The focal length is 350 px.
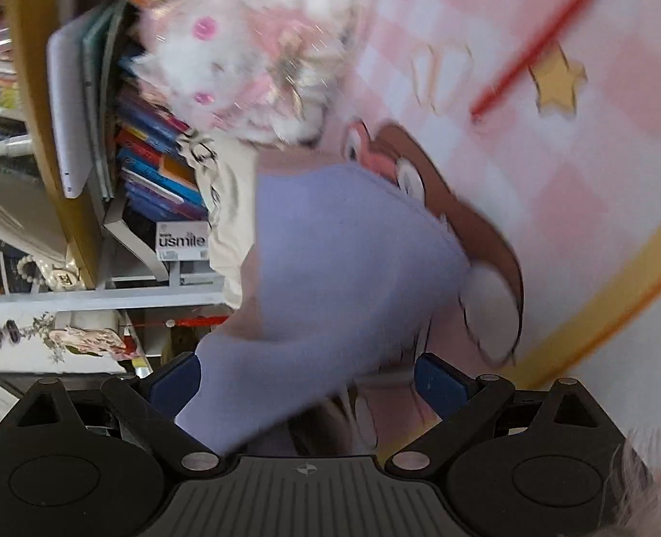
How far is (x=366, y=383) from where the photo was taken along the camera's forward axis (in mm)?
255

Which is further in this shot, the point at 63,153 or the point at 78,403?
the point at 63,153

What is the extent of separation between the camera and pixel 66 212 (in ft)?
1.32

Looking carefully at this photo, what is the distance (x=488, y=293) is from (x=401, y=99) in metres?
0.12

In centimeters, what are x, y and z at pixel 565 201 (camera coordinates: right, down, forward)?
(8.2, -2.3, 10.4)

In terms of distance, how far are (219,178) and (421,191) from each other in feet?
1.07

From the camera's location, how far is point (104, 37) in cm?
26.4

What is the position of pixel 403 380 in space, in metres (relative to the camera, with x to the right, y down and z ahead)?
(0.046, 0.069, 0.213)

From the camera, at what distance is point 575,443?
0.05 m

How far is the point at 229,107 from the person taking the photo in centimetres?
27.6

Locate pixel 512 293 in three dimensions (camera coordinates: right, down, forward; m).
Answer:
(0.074, 0.010, 0.131)

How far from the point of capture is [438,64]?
158 mm

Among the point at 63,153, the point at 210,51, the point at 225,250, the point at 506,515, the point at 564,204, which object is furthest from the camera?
the point at 225,250

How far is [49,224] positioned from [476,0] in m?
0.56

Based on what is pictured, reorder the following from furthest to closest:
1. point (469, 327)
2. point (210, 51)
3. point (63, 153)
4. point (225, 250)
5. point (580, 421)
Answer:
point (225, 250), point (63, 153), point (210, 51), point (469, 327), point (580, 421)

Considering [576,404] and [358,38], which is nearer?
[576,404]

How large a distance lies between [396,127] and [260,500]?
20.7cm

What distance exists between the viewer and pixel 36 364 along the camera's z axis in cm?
126.3

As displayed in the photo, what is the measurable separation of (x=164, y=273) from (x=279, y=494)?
62.6cm

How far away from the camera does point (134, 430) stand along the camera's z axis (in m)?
0.06

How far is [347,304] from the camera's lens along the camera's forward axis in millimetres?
166

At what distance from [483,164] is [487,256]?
0.04 metres

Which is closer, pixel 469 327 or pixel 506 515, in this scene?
pixel 506 515
